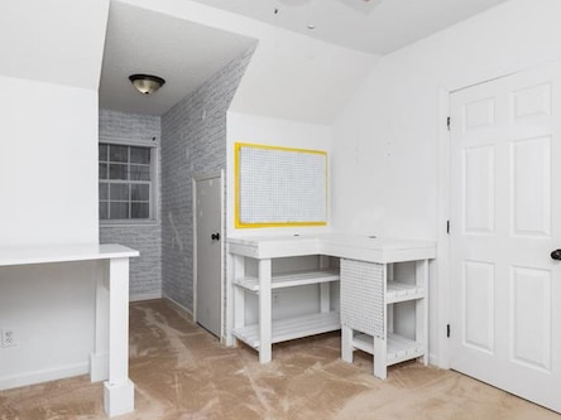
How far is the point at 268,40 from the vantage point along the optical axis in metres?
3.21

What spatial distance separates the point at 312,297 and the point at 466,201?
1838 mm

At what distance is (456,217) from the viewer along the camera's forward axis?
296 cm

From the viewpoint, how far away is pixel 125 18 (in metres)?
2.82

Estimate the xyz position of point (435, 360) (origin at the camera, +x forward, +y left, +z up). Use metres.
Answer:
(3.07, -1.18, -1.15)

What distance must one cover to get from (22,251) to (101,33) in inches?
58.0

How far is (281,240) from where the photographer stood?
3318 mm

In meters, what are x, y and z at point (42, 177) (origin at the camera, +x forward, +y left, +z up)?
(2.92, 1.66, 0.23)

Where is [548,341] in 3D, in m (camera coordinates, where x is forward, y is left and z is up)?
(2.41, -1.62, -0.79)

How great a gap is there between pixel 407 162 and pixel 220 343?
89.3 inches

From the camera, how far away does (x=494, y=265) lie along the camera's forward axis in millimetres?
2718

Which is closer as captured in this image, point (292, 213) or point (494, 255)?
point (494, 255)

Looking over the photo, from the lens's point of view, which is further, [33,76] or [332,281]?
[332,281]

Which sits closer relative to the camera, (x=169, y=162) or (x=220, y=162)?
(x=220, y=162)

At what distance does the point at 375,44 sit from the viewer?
336 centimetres

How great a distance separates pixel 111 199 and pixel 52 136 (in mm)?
2689

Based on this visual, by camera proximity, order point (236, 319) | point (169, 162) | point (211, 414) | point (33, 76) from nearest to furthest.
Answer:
point (211, 414)
point (33, 76)
point (236, 319)
point (169, 162)

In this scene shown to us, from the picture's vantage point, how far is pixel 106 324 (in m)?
2.95

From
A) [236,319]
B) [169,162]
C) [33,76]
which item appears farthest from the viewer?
[169,162]

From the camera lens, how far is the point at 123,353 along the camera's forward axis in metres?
2.46

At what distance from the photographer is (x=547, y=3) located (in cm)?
243

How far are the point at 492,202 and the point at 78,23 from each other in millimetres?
2939

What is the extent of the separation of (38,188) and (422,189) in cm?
281
